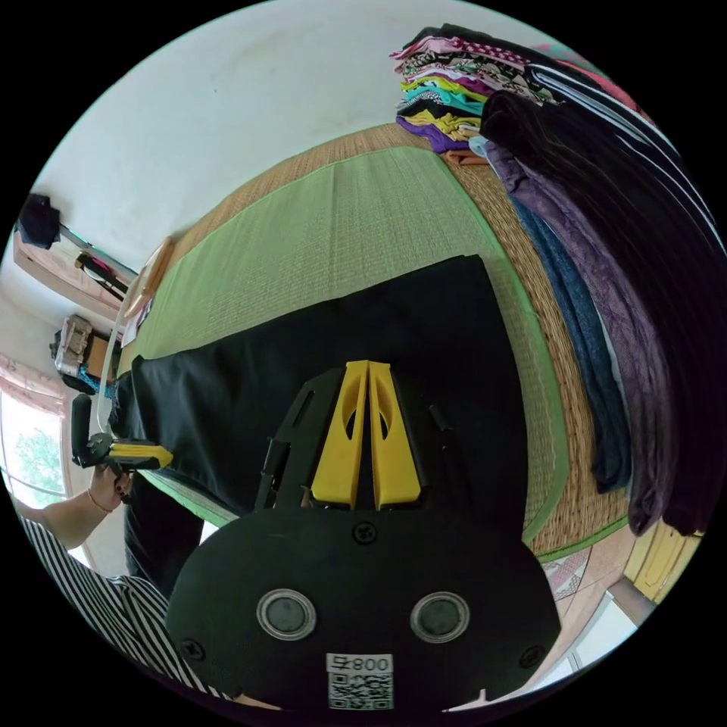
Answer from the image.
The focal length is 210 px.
The distance between the lens and the surface at (337,354) is 24 cm.
Relative to the camera, the surface at (257,461) sits at a depth of 24 cm.
Comparing the surface at (487,449) and the surface at (335,338), the more distant object is the surface at (335,338).
The z-distance from the camera to the surface at (234,264) is 40 cm.
From where the picture was taken, the surface at (355,339) is about 24 cm away.
